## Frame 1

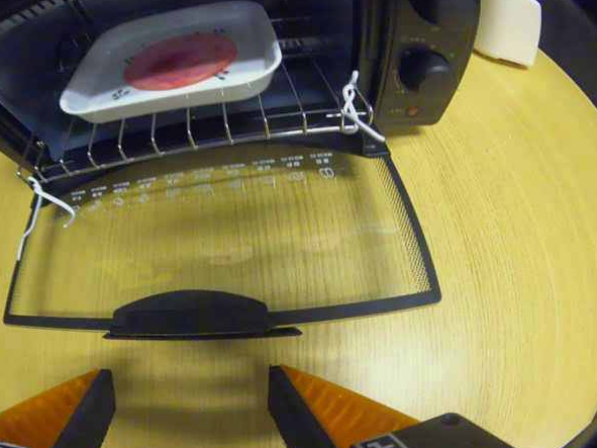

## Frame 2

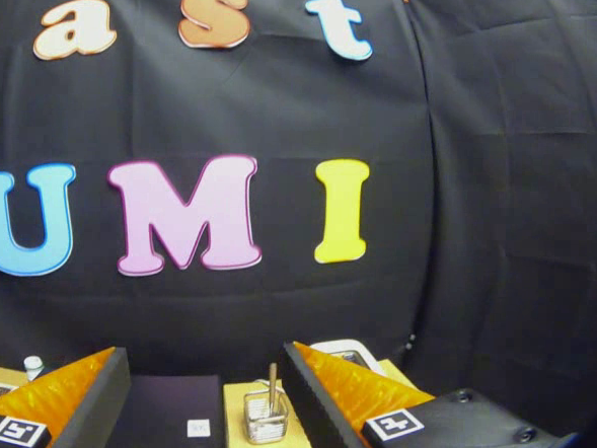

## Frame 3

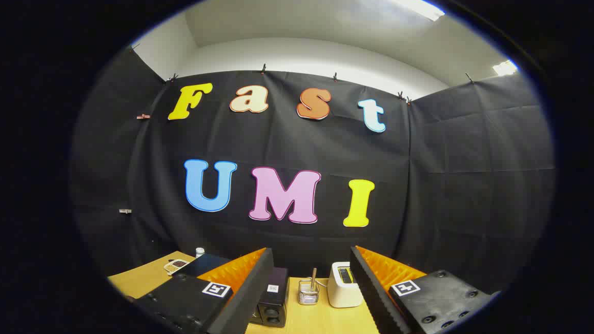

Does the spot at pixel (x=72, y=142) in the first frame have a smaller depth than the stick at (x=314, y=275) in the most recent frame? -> yes
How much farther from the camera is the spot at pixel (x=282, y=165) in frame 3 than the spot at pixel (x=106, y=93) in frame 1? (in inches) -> 27.2 inches
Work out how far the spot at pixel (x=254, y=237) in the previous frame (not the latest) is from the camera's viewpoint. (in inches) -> ~32.9 inches
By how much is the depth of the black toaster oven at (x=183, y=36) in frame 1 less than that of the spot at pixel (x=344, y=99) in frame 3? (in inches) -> 29.8 inches
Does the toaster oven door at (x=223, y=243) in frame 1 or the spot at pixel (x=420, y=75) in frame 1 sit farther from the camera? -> the toaster oven door at (x=223, y=243) in frame 1
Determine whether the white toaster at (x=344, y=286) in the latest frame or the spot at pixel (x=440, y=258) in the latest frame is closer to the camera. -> the white toaster at (x=344, y=286) in the latest frame
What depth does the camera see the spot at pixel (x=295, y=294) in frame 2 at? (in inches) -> ~35.0 inches
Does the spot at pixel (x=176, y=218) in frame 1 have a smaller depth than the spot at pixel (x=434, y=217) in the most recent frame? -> yes
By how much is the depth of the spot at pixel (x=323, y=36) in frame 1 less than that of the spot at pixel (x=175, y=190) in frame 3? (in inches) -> 22.7 inches
